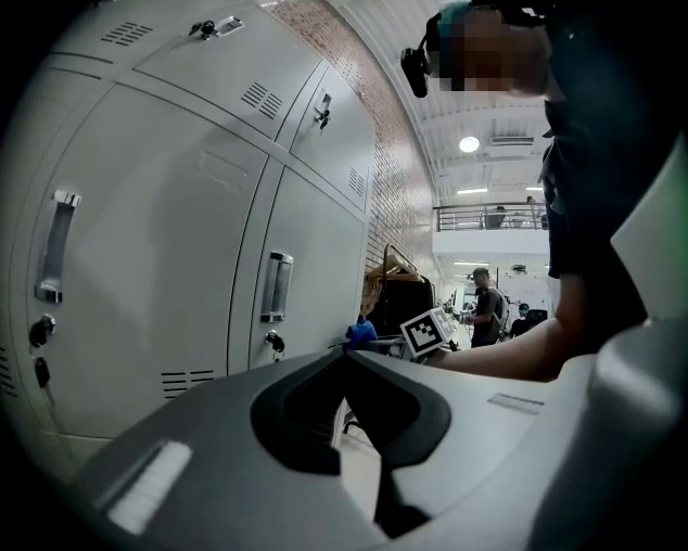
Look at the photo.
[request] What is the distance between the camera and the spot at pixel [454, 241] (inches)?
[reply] 159.6 in
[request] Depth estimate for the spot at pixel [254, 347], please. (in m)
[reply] 0.210 m
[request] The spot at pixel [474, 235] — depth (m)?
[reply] 3.770 m
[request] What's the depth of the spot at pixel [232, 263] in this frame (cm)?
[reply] 18.6 cm
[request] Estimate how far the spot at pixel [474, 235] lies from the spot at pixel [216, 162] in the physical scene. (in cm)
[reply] 531.5 cm
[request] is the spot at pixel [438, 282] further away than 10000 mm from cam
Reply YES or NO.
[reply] NO
